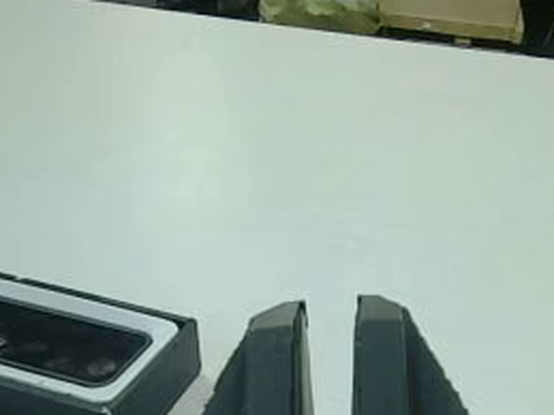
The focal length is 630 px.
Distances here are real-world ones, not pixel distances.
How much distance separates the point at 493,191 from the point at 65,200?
0.742 ft

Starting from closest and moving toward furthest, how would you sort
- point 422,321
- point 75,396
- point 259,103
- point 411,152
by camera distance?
point 75,396 → point 422,321 → point 411,152 → point 259,103

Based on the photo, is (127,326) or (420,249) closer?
(127,326)

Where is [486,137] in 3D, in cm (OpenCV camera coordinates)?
(13.8, -4.6, 42.6)

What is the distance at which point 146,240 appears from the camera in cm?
30.1

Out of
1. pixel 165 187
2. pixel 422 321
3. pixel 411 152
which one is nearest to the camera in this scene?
pixel 422 321

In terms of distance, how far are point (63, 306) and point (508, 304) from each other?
16.8 centimetres

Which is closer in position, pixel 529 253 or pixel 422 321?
pixel 422 321

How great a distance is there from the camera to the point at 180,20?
2.373 ft

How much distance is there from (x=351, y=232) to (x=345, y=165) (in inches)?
3.33

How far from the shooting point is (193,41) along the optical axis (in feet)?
2.121

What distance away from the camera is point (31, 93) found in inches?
19.54

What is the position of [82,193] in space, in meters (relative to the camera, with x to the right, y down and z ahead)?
(-0.100, -0.006, 0.347)

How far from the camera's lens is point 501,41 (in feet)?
8.319

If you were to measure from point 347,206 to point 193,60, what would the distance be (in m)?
0.302

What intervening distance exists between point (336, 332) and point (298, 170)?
0.518ft

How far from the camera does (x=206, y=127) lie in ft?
1.439

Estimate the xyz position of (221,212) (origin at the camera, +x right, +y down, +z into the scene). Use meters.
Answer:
(-0.028, 0.003, 0.328)

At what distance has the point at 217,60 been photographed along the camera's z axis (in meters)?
0.591

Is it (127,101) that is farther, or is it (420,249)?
(127,101)

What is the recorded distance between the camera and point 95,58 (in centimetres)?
58.2

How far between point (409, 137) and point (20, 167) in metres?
0.234

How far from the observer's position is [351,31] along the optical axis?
101.54 inches
